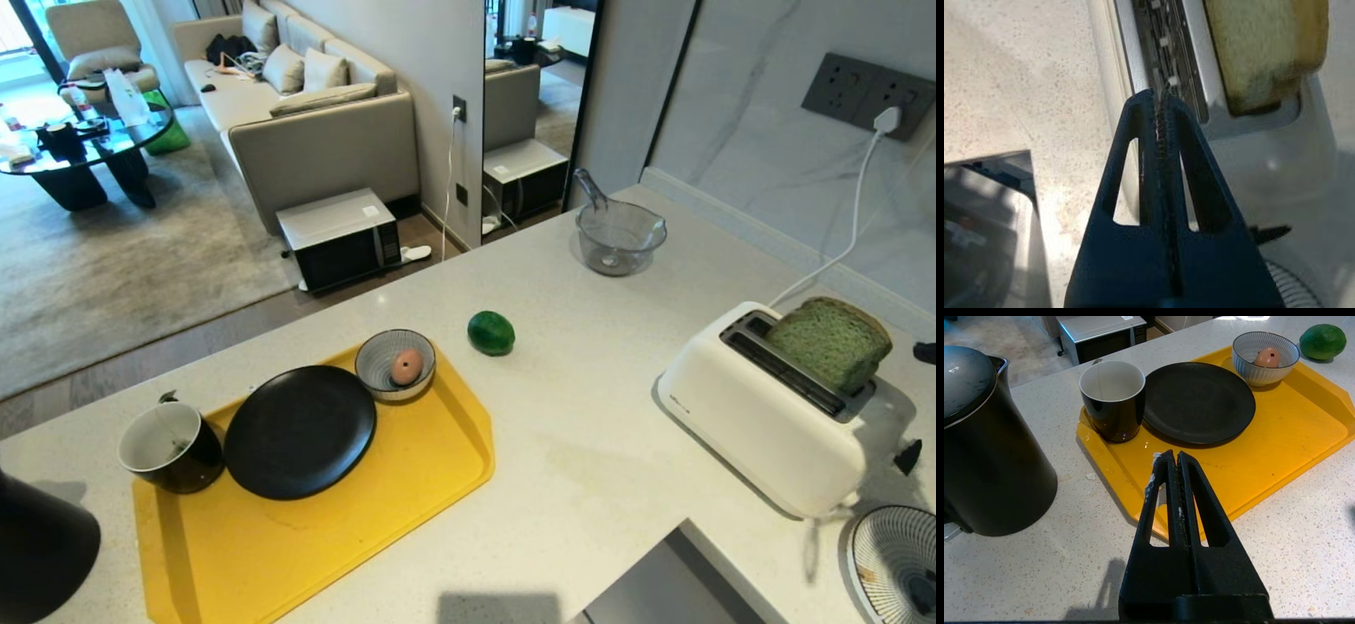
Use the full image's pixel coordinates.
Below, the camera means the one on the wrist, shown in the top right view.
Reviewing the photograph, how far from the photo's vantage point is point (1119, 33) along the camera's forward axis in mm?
245

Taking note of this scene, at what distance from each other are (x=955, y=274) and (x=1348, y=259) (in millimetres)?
930

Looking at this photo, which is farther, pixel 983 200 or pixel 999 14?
pixel 983 200

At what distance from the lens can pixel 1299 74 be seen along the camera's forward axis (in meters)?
0.194

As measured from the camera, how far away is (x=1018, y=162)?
16.58 inches

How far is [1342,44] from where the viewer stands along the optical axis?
0.425 m

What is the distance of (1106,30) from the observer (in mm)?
246

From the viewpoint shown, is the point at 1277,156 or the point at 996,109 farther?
the point at 996,109

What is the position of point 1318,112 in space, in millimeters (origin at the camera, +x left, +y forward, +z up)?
(-98, 245, 24)

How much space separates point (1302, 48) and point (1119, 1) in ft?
0.388

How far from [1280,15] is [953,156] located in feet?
1.132

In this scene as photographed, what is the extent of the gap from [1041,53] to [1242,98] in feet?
0.821

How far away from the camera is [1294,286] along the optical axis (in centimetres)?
37.9

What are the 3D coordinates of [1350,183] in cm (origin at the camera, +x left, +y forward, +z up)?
(-19.4, 41.5, -2.8)

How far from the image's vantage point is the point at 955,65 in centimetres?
40.8

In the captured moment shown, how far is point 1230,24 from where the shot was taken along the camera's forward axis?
0.754 ft
